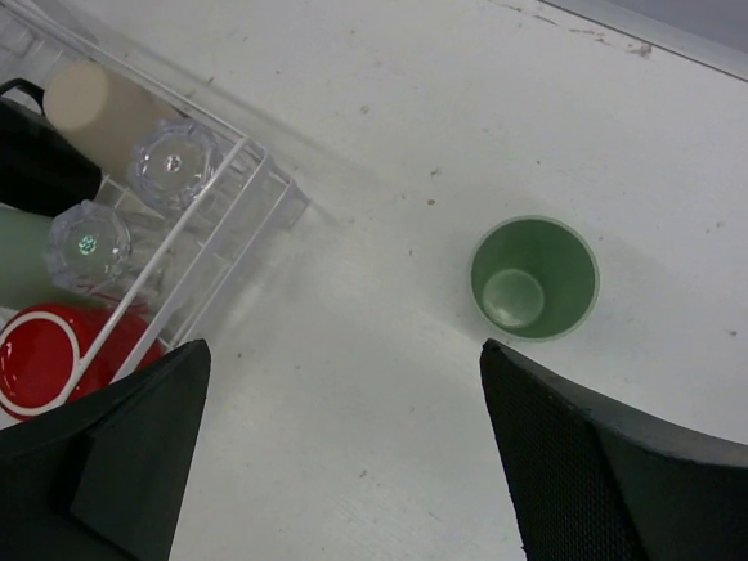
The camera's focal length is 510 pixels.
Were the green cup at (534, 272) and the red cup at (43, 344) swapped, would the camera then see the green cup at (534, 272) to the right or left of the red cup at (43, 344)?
left
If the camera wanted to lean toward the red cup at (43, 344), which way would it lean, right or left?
left
